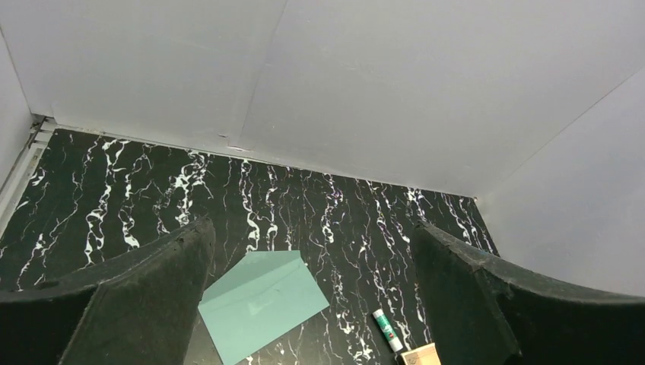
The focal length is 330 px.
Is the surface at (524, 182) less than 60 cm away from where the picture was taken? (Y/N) N
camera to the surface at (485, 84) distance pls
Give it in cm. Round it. It's roughly 72 cm from the lens.
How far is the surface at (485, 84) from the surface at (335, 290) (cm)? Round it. Around 55 cm.
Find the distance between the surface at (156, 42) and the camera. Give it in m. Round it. Estimated at 0.56 m.
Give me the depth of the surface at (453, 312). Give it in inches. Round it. 4 in, roughly.
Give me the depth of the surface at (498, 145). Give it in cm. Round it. Its depth is about 88 cm.
